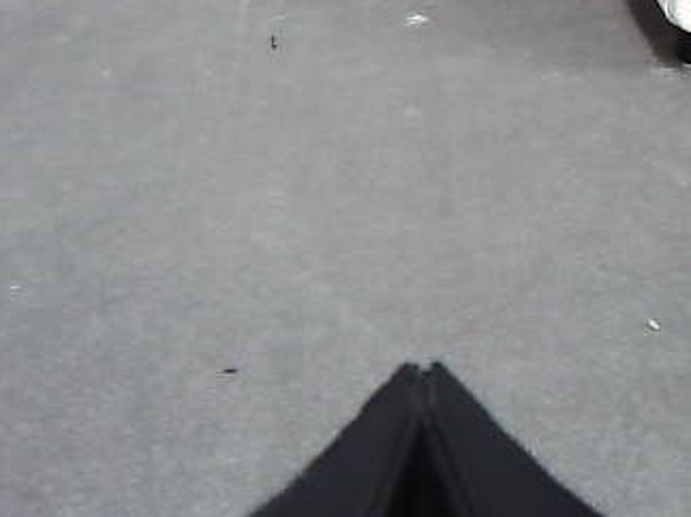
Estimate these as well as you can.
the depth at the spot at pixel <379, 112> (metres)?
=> about 0.43 metres
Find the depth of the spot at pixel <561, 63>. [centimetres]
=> about 45 centimetres
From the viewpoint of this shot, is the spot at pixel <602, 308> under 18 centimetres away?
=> no
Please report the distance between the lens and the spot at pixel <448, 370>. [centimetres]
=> about 30 centimetres
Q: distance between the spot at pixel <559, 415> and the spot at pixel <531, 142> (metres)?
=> about 0.15 metres
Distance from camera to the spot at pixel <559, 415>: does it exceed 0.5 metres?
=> no
